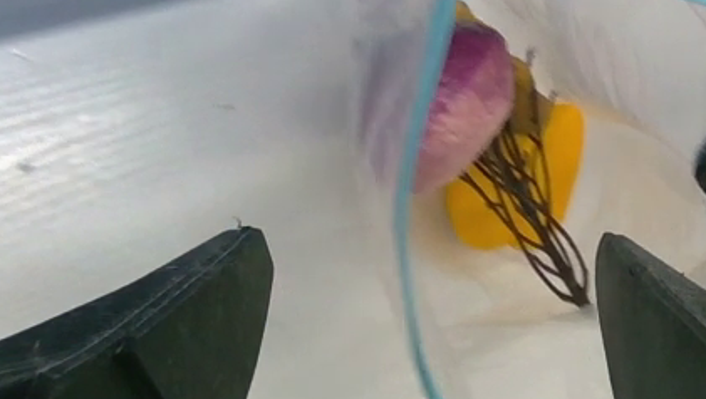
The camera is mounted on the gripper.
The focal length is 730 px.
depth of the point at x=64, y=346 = 0.09 m
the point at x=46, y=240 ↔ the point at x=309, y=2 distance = 0.17 m
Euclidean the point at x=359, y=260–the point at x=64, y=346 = 0.30 m
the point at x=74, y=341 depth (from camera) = 0.09 m
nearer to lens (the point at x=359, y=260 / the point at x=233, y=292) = the point at x=233, y=292
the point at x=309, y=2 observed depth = 0.38 m
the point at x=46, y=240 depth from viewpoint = 0.34 m
